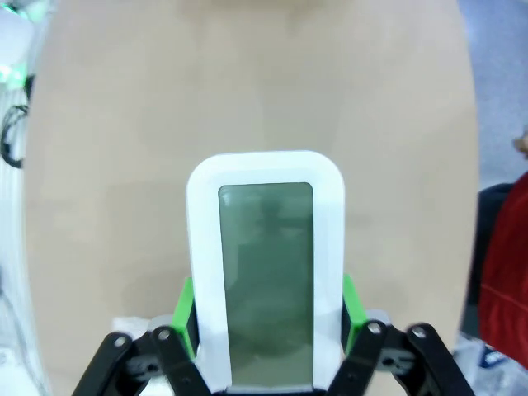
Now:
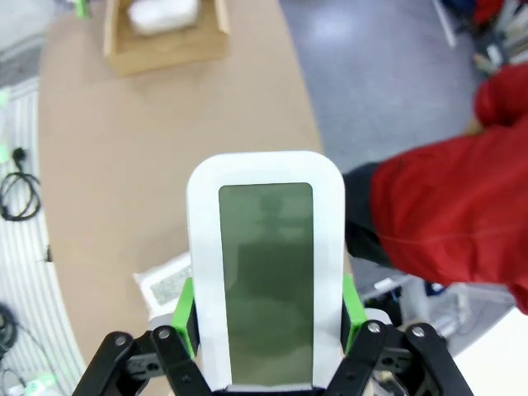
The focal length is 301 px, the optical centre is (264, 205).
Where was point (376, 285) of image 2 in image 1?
hidden
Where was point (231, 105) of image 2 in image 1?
[353, 75]
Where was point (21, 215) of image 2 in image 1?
[23, 160]
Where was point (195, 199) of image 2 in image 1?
moved
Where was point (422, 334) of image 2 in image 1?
on the gripper
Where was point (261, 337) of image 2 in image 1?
moved
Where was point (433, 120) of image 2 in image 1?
out of view
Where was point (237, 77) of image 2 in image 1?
[372, 30]
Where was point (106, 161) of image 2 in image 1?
[114, 119]
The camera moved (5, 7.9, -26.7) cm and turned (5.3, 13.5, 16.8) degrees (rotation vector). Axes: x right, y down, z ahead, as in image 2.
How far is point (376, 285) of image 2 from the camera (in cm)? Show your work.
In image 1: hidden, so can't triangulate
Estimated depth ≈ 145.8 cm
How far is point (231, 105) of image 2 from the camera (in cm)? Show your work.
In image 1: (353, 75)
Lens distortion: too large to triangulate
Estimated depth ≈ 58.4 cm
